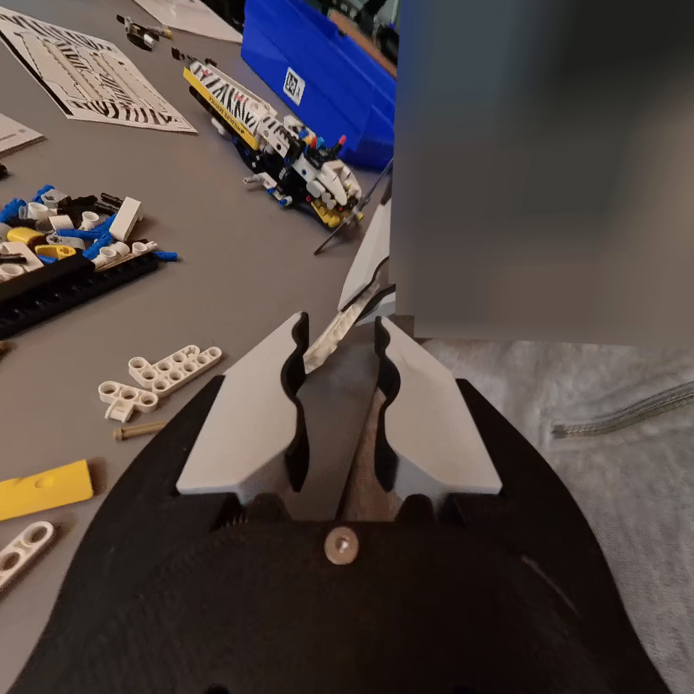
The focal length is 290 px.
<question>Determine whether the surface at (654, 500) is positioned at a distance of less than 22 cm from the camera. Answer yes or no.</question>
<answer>yes</answer>
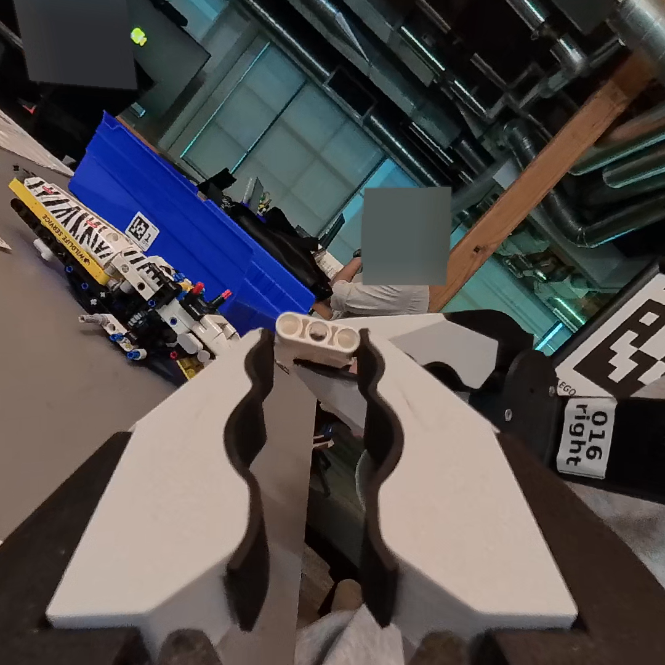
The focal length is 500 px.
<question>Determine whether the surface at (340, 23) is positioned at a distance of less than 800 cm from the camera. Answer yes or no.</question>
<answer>yes</answer>
